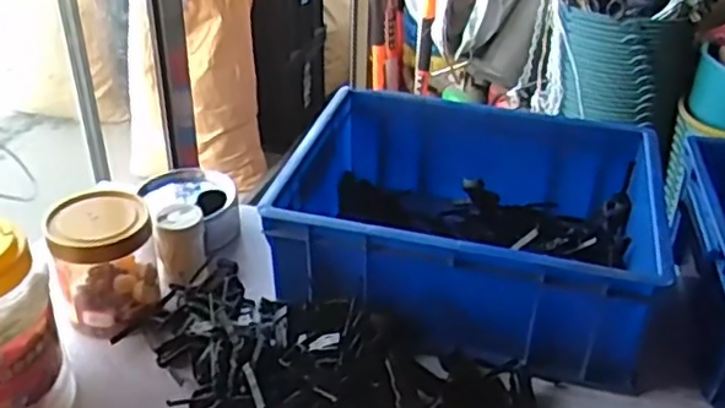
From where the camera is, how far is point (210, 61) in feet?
6.531

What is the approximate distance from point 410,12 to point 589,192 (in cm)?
140.6

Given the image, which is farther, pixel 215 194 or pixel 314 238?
pixel 215 194

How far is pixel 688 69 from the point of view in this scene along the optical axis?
5.177 feet

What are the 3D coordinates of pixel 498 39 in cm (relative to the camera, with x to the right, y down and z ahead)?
(34.7, -42.0, 187.1)

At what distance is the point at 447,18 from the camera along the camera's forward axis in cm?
187.6

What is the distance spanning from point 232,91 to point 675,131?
1.157 m

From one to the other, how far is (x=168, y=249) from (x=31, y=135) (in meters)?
2.186

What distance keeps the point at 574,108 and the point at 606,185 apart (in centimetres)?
95.9

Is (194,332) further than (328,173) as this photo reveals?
No

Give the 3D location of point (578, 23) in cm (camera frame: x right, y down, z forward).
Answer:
(47.2, -39.4, 159.6)

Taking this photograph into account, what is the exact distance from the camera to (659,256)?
0.577 metres

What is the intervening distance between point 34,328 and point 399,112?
428 millimetres

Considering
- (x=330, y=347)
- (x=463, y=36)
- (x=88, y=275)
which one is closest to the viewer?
(x=330, y=347)

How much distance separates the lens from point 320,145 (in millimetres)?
738

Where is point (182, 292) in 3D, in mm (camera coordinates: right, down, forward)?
(-169, 83, 705)

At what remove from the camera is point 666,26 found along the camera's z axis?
1.512m

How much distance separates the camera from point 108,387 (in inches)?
24.63

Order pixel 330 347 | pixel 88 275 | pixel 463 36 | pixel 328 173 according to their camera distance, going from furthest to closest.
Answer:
pixel 463 36
pixel 328 173
pixel 88 275
pixel 330 347

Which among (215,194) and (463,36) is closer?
(215,194)

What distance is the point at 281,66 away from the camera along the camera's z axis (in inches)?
90.27

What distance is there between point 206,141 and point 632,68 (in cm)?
114.0

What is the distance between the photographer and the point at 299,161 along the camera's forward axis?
0.686m
